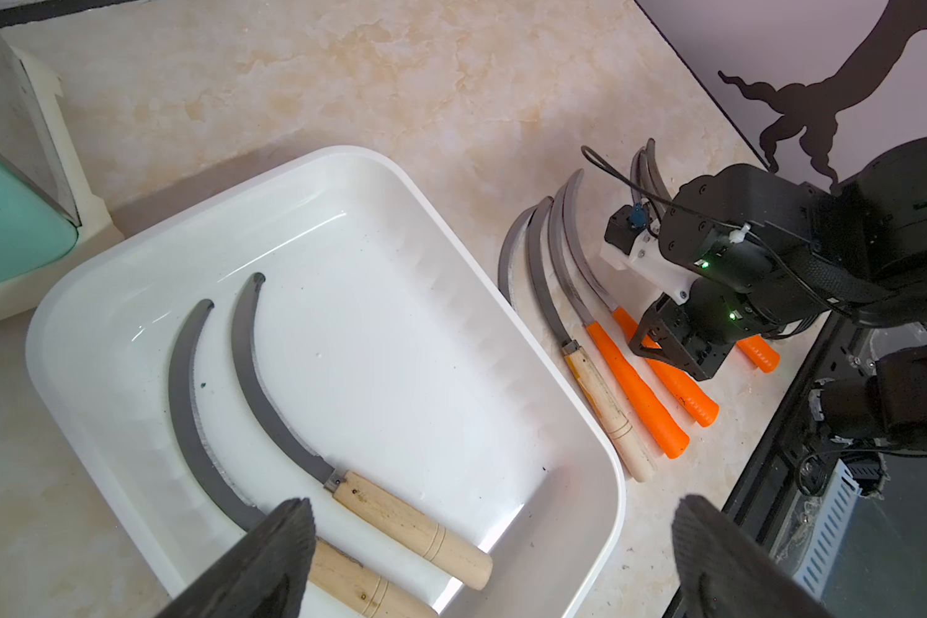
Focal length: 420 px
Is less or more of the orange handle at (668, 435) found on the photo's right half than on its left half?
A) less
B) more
B
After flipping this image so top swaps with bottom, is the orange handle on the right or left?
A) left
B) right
B
